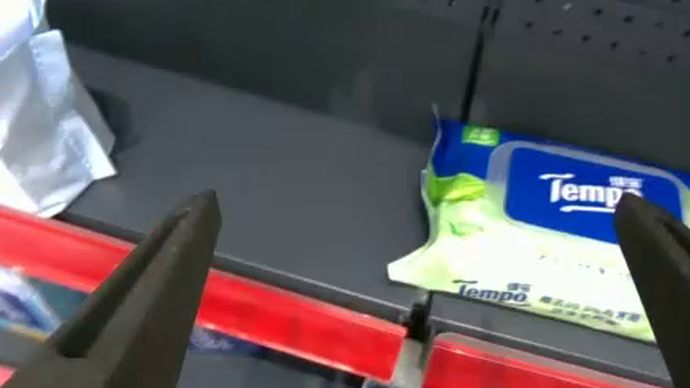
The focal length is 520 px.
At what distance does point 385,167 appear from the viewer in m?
0.357

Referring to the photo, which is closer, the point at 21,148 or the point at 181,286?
the point at 181,286

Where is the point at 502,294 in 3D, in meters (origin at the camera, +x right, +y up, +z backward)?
(0.086, -0.055, -0.277)

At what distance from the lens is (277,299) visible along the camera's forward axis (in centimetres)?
29.3

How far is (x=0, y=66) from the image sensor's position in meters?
0.242

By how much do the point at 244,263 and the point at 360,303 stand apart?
7.1 cm

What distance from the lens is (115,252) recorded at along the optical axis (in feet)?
1.012

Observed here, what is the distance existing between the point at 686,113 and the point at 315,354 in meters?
0.354

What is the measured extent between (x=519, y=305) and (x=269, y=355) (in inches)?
18.87

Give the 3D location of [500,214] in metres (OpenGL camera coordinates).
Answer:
(0.084, -0.011, -0.276)

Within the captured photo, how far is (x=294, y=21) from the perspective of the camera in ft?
1.491

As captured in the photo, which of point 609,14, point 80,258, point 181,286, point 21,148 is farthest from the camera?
point 609,14

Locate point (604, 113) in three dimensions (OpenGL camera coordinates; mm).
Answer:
(208, 64, -407)

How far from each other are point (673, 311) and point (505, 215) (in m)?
0.181

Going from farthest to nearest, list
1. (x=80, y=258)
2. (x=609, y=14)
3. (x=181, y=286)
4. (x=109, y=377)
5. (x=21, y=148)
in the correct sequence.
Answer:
1. (x=609, y=14)
2. (x=80, y=258)
3. (x=21, y=148)
4. (x=181, y=286)
5. (x=109, y=377)

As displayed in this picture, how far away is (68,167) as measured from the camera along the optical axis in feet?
1.009

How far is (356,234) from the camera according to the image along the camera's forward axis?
1.052 ft

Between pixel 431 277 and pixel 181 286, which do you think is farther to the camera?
pixel 431 277

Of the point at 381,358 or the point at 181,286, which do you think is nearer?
the point at 181,286

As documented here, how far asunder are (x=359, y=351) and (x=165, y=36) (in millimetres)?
294

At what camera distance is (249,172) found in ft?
1.137

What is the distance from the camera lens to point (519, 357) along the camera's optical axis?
27.9 cm

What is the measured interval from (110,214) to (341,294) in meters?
0.147
